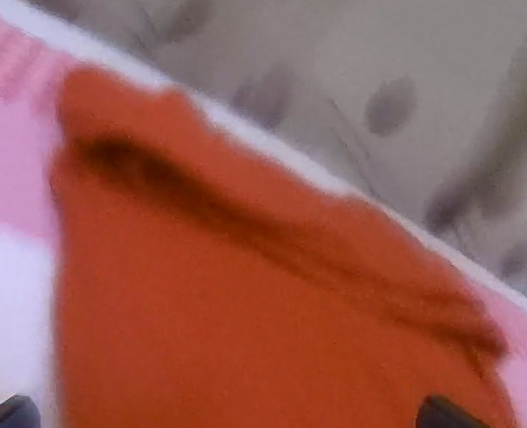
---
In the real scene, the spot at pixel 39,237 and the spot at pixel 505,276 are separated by 702 mm, point to point.
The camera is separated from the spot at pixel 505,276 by 815 mm.
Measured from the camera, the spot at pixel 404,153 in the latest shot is 721 mm away.
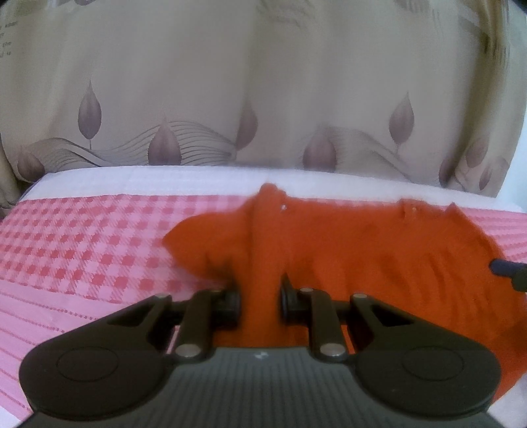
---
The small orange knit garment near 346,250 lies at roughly 208 mm from the camera.
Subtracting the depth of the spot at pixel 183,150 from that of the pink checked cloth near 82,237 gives -148 mm.
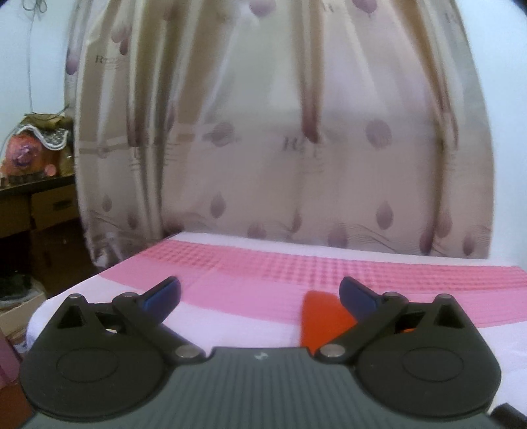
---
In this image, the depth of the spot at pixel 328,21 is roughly 538 mm.
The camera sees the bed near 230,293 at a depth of 451 mm.
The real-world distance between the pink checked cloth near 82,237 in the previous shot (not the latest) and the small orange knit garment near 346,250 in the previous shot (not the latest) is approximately 259 mm.
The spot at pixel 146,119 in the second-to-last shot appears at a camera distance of 321 mm.
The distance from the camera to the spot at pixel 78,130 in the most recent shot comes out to 786 mm.
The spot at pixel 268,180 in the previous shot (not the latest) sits 321 mm from the camera.
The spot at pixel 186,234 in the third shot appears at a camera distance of 804 mm.
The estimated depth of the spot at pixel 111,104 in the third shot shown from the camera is 830 mm.
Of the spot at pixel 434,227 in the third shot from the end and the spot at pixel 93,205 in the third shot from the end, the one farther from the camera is the spot at pixel 434,227 in the third shot from the end.
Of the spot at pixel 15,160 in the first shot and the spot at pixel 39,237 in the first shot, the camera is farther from the spot at pixel 15,160 in the first shot.
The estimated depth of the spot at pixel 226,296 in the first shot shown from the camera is 341 mm.
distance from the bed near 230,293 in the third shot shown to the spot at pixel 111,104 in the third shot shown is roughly 940 mm
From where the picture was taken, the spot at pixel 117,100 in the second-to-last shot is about 296 mm away.
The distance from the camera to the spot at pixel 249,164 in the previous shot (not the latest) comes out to 358 mm.
